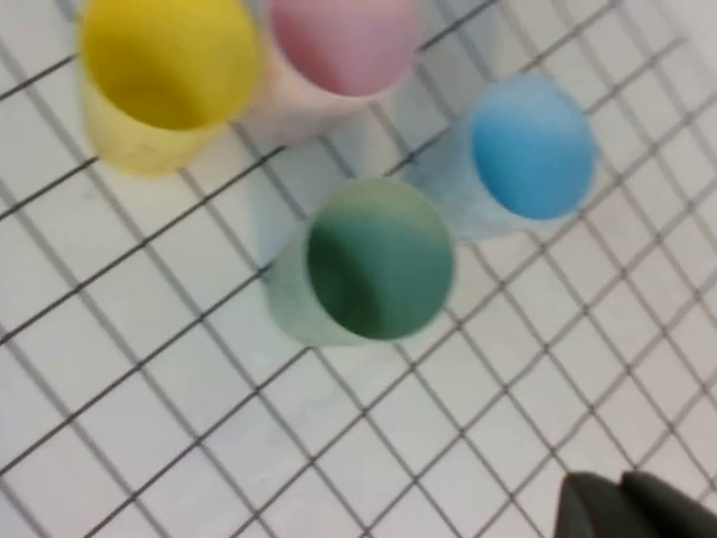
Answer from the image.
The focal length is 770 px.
If the robot picked up the green cup @ <366, 274>, would it need to carry it left or right to reach the yellow cup @ <171, 64>?
left

Would a 5 cm gap between the fingers be wide enough for the green cup @ <366, 274>? Reply YES or NO.
NO

Relative to the green cup @ <366, 274>, is the yellow cup @ <171, 64> up or down in the image?
up

